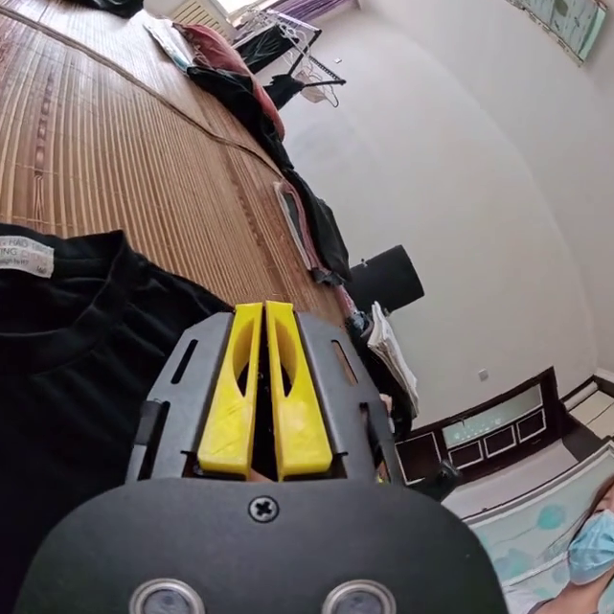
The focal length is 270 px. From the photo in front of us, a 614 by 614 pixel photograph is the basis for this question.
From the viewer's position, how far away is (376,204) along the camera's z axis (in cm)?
312.6

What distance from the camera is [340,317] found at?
3.805ft

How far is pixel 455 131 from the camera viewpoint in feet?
8.920

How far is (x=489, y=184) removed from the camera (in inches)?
107.16

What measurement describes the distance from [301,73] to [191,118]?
288.3 centimetres

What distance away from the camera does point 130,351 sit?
0.232 meters

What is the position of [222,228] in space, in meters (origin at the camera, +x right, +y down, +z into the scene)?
(-0.177, -0.169, 0.544)

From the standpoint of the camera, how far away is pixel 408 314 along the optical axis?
10.616 feet

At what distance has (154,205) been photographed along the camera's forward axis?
36.1 centimetres

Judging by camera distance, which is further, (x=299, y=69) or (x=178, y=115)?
(x=299, y=69)

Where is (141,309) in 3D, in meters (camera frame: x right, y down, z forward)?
(-0.183, 0.003, 0.264)

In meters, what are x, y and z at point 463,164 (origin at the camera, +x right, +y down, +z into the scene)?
(1.954, -1.690, 2.770)

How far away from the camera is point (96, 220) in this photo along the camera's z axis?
246 millimetres

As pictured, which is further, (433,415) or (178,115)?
(433,415)

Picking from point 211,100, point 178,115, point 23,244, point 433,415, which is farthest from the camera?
point 433,415

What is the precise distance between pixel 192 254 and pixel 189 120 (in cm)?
47.7

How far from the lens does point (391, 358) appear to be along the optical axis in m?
1.072

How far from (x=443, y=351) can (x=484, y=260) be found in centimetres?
121.3

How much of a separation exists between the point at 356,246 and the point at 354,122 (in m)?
1.639

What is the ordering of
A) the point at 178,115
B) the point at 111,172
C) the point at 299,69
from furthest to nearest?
the point at 299,69
the point at 178,115
the point at 111,172

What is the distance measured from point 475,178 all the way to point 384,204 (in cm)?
121.5

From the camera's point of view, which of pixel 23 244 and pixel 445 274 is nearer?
pixel 23 244

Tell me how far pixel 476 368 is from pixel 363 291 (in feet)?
6.179
